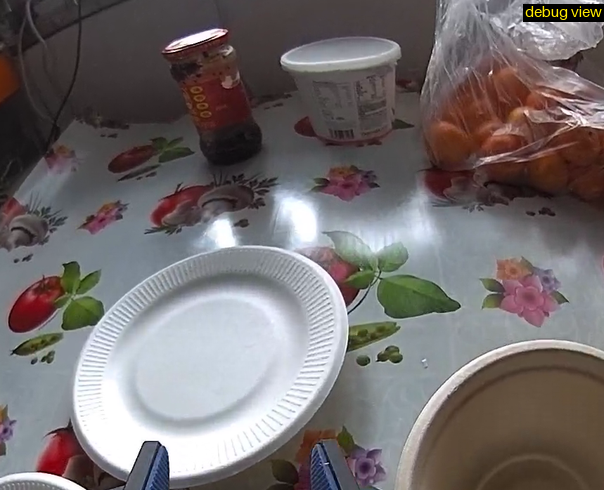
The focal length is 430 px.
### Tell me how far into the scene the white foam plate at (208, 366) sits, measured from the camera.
Roughly 24.2 cm.

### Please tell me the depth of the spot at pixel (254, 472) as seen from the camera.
The camera is 19.0 cm from the spot at pixel (254, 472).

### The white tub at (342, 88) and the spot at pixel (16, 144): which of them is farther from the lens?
The spot at pixel (16, 144) is further.

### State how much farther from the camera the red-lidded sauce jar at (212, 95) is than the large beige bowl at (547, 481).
That's about 23.6 cm.

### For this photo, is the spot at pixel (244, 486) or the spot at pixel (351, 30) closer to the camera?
The spot at pixel (244, 486) sits closer.

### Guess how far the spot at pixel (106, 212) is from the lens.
42.5 cm, roughly.

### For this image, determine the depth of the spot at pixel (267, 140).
The depth is 46.8 cm.

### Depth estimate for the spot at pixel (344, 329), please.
Estimated at 22.3 cm.

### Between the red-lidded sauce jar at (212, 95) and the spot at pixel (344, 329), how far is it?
About 27.3 cm apart.

